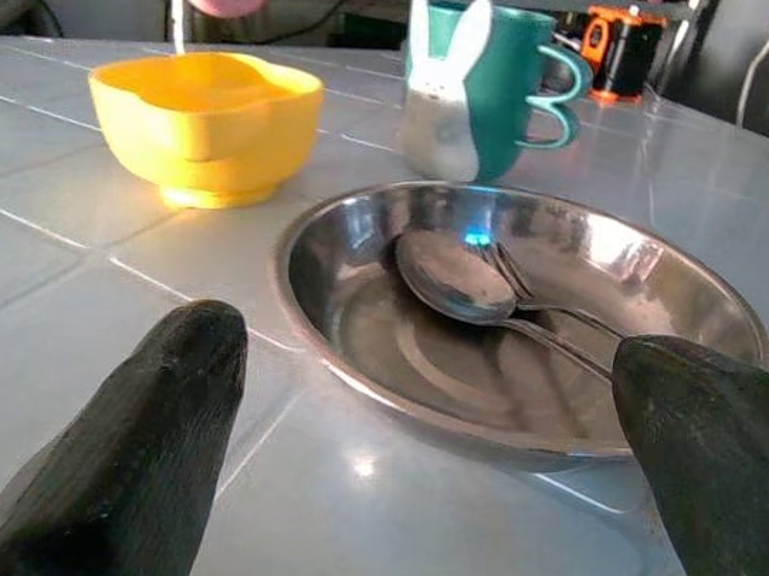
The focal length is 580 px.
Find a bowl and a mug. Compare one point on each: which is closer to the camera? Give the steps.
Bowl: at (213, 128), depth ≈ 22.9 cm
Mug: at (478, 57), depth ≈ 29.6 cm
Depths: 22.9 < 29.6
Closer to the camera: bowl
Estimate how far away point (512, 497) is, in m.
0.16
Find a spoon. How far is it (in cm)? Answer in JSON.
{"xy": [453, 281], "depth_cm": 22.7}
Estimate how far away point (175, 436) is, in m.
0.07
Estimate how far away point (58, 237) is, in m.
0.25
